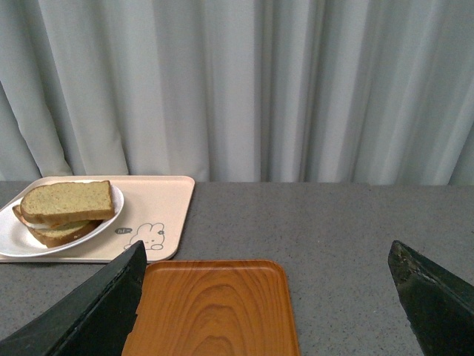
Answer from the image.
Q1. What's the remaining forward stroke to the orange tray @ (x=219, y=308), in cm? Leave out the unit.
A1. 18.6

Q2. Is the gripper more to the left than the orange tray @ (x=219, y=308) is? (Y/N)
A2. N

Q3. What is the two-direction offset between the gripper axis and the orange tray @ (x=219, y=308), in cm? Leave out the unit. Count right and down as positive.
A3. -3.3, 28.2

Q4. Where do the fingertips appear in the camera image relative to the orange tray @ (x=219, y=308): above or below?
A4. above

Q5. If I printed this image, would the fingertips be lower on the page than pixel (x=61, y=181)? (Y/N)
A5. Y

